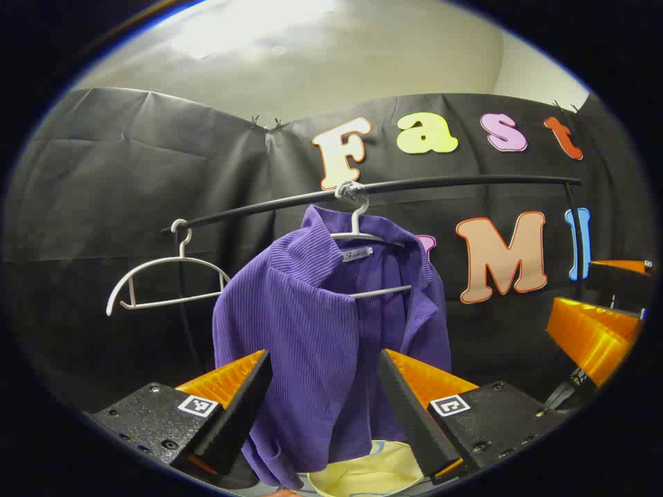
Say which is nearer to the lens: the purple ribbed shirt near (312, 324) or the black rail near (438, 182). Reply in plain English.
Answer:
That would be the purple ribbed shirt.
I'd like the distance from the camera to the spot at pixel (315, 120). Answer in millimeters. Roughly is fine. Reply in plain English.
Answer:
About 886 millimetres from the camera.
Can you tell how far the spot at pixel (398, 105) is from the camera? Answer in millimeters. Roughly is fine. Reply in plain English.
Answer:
703 millimetres from the camera.
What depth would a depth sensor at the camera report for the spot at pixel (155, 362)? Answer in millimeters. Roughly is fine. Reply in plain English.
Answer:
Close to 366 millimetres.
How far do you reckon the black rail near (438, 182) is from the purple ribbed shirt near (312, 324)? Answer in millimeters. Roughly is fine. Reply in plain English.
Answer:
Roughly 279 millimetres.
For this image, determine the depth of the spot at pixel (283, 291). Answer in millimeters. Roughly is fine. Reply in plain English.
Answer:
Somewhere near 222 millimetres.
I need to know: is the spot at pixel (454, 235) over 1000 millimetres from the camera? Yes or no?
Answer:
No
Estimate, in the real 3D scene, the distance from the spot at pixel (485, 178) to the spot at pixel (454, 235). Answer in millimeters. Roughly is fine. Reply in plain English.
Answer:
359 millimetres
